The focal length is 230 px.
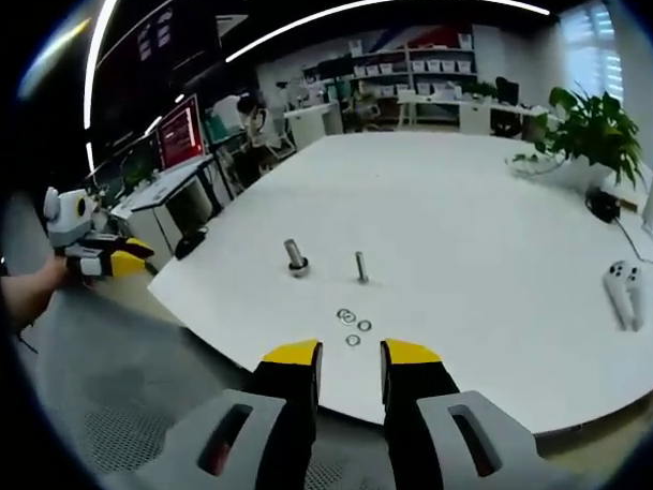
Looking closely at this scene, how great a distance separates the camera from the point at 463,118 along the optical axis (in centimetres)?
211.3

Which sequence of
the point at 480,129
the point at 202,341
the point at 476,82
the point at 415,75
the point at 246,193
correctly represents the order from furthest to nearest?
the point at 415,75
the point at 476,82
the point at 480,129
the point at 246,193
the point at 202,341

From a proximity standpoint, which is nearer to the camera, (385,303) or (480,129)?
(385,303)

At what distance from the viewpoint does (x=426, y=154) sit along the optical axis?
27.97 inches

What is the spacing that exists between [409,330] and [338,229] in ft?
0.866

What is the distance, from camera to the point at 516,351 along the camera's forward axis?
0.185 meters

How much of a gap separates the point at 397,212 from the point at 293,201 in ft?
0.981

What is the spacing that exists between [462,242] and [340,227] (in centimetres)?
24.7

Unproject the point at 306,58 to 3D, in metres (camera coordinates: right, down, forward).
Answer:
(-0.640, -4.937, 4.507)

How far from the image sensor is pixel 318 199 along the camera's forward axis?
0.599m

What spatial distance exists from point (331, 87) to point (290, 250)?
4.290 meters

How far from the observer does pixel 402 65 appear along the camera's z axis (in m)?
3.821

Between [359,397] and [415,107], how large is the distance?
209.46 inches

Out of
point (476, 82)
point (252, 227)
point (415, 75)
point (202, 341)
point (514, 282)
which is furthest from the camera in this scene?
point (415, 75)

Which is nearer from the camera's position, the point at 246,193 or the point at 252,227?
the point at 252,227

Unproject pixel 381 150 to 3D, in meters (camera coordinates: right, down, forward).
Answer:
(0.212, -0.373, 0.825)

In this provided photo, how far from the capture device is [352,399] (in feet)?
0.700

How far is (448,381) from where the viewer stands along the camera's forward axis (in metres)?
0.062

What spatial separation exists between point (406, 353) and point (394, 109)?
5808mm

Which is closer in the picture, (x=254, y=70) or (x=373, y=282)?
(x=373, y=282)

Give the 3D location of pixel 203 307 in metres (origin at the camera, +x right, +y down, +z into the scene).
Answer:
(-0.241, 0.120, 0.383)

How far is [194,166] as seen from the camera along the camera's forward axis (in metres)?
0.653

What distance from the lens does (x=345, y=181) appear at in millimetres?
650
